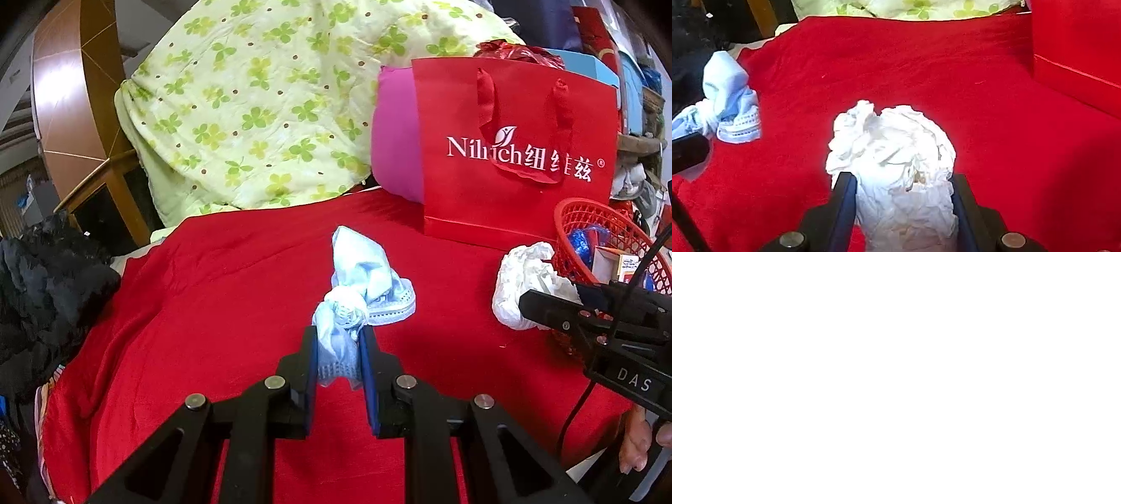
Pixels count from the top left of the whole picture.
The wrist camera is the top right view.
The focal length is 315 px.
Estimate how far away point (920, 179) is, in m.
0.11
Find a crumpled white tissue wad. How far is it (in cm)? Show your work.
Position in the image: (899, 177)
Endpoints: (856, 202), (954, 166)
Size in the image = √((954 - 856)² + (202 - 166)²) = 104 px
Actual size ≈ 3.8 cm
Depth = focal length × actual size / size in the image = 315 × 3.8 / 104 = 11.5 cm
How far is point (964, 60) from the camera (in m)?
0.53
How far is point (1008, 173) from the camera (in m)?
0.30
